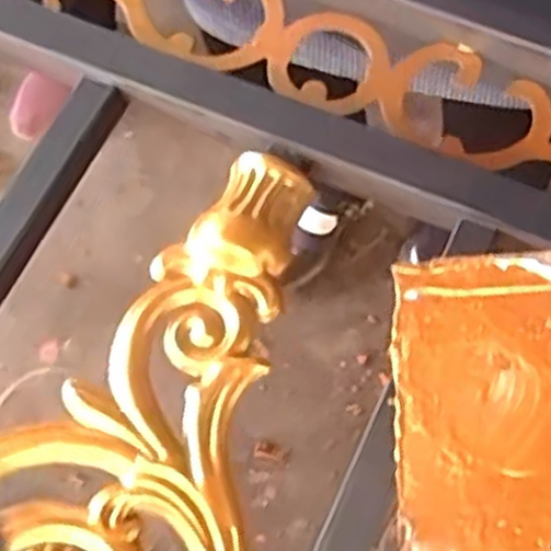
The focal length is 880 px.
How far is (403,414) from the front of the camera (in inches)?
17.35

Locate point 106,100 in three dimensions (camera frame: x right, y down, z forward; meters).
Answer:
(-0.103, -0.111, 0.577)

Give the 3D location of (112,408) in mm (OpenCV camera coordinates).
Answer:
(-87, 73, 516)

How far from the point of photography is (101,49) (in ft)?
3.280

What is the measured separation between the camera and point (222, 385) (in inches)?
19.82

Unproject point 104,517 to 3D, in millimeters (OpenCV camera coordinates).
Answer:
(-86, 125, 487)

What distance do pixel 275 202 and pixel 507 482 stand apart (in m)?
0.212

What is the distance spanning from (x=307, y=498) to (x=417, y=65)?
2.565 feet

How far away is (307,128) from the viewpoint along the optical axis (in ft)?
3.274

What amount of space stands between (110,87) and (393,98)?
0.587 feet

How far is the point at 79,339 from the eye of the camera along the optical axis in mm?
1352

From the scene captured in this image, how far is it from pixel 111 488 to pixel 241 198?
17.4cm

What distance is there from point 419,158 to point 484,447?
1.917 ft

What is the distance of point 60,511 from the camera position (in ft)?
1.642

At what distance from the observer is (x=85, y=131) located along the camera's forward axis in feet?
1.884

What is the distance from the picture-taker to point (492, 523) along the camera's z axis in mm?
413

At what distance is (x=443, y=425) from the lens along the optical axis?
43.4 centimetres
